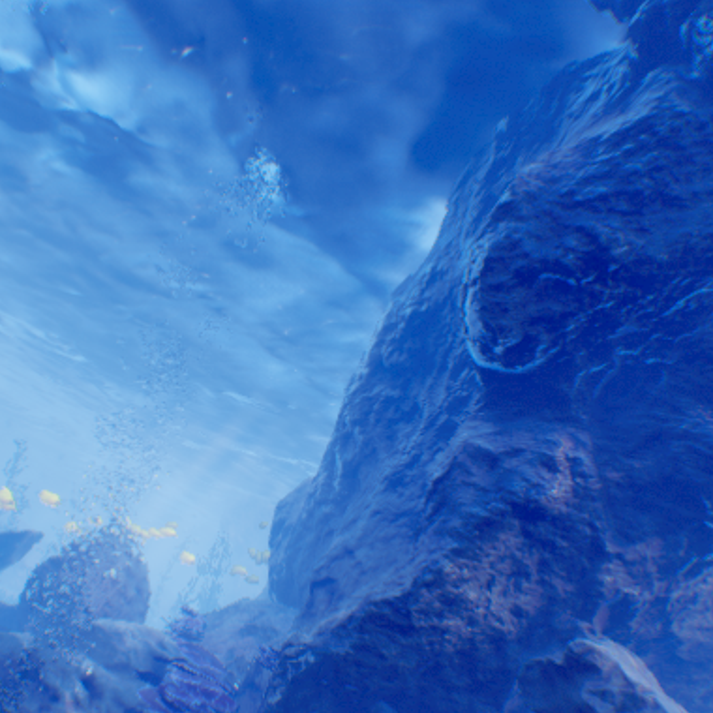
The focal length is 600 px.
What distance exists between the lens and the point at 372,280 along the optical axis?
15.5m

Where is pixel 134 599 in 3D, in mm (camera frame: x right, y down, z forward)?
(-5292, 5791, 13198)

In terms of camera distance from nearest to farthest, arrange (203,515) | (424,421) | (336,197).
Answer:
(424,421), (336,197), (203,515)

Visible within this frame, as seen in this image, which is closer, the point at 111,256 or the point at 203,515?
the point at 111,256

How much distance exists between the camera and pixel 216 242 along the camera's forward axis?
52.6 feet

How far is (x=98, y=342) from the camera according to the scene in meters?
25.9

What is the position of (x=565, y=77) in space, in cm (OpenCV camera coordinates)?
(282, -385, 940)

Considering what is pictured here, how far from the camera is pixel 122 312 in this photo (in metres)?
22.1

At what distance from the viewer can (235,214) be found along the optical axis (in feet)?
48.3

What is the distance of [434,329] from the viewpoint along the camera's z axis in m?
11.4

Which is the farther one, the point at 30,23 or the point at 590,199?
the point at 30,23

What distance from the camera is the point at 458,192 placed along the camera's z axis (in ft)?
37.6

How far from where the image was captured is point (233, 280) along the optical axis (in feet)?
57.5

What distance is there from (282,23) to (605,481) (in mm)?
8293

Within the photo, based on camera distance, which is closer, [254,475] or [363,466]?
[363,466]

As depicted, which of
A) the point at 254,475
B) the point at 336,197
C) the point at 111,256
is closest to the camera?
the point at 336,197

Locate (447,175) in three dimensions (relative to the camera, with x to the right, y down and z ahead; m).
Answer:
(1.57, -3.29, 11.87)

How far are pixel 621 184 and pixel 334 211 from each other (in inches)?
288

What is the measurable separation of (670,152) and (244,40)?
22.6ft

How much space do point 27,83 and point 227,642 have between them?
1290 centimetres

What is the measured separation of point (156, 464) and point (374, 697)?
147ft

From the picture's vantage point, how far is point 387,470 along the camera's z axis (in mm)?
11021

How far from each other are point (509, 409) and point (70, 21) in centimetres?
1039
